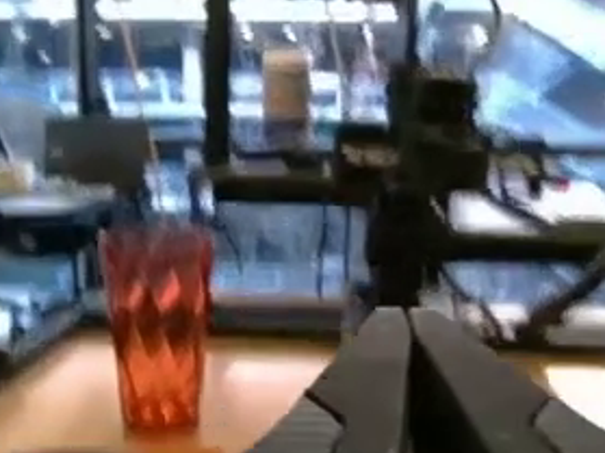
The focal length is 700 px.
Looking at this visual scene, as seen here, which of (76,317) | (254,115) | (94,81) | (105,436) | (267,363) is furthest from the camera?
(94,81)

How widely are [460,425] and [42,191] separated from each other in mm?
2348

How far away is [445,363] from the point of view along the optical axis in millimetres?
83

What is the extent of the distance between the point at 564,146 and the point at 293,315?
281.2 centimetres

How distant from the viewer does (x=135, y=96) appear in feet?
11.798

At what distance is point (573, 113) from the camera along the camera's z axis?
10.689ft

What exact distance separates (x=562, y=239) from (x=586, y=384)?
39.9cm

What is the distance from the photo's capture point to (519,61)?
3.238 meters

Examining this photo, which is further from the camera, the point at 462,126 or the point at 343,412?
the point at 462,126

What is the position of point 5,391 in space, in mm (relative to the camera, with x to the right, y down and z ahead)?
(-265, 147, 637)

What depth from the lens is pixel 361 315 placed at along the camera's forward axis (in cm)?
78.7

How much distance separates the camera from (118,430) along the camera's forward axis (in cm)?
56.8

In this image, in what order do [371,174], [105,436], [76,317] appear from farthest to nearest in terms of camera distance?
[76,317]
[371,174]
[105,436]

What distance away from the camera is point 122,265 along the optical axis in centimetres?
53.5

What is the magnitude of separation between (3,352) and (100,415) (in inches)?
5.41

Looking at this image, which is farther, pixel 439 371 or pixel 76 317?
pixel 76 317

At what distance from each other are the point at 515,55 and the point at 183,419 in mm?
3034

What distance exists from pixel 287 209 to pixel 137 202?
1.358 meters

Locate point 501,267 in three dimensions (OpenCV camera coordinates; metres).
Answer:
(0.293, 0.060, 1.018)

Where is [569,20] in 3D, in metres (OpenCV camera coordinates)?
(1.229, -0.948, 3.168)

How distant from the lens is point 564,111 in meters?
3.260

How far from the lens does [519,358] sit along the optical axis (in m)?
0.720

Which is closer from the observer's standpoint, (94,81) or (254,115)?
(254,115)
